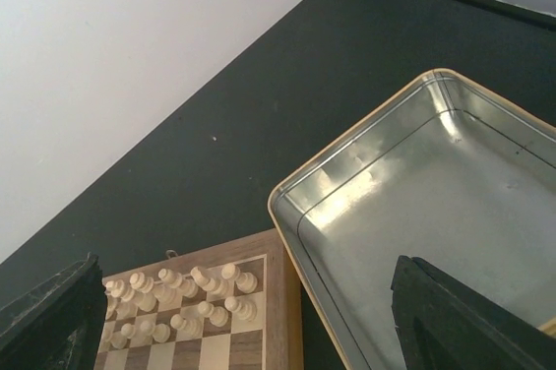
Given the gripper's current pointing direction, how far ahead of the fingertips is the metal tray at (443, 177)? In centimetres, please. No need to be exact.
20 cm.
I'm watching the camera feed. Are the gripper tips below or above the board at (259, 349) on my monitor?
The gripper tips appear above the board at (259, 349) in the picture.
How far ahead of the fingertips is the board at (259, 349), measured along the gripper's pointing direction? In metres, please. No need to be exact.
Roughly 0.12 m ahead of the tips.
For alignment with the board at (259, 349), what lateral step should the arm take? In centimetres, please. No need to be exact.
1 cm right to line up with the board at (259, 349).
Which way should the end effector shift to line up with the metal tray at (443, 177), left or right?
Right, judging by the image.
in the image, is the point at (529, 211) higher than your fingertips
Yes.
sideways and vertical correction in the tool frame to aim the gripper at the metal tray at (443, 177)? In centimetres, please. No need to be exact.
The in-plane displacement from the gripper axis to the metal tray at (443, 177) amounts to 16 cm right and 9 cm down.
